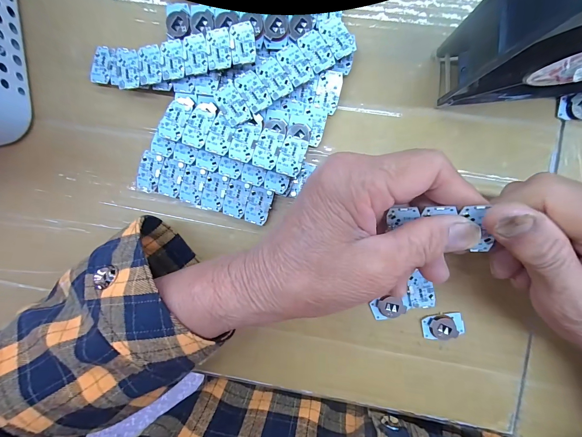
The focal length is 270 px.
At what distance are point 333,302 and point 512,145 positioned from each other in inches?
7.42

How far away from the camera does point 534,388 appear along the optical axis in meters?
0.202

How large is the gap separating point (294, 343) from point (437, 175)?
16.1 centimetres

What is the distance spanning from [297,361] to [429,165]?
0.574ft

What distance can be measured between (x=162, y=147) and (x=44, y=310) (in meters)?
0.135

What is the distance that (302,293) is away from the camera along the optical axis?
0.128 metres

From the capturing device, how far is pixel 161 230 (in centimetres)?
21.1

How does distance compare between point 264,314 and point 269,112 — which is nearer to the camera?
point 264,314

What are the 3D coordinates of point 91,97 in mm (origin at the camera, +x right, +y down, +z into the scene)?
(-166, -101, 225)

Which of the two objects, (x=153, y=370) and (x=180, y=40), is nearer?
(x=153, y=370)

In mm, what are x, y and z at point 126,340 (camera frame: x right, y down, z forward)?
(-89, 66, 146)

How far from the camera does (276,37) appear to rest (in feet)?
0.655

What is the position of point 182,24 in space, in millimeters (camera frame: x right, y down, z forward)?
(-80, -142, 199)

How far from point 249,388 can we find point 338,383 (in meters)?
0.076

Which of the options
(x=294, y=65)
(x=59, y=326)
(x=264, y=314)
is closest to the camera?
(x=264, y=314)

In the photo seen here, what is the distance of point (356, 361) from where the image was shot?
0.688 ft

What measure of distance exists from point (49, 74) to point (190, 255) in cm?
19.8

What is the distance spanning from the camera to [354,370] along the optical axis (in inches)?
8.28

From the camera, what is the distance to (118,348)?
0.477 feet

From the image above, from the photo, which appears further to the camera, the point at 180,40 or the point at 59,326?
the point at 180,40

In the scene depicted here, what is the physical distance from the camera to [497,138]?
20.3 centimetres

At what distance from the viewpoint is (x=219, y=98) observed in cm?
19.8

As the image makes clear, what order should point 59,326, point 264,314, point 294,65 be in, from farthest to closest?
1. point 294,65
2. point 59,326
3. point 264,314
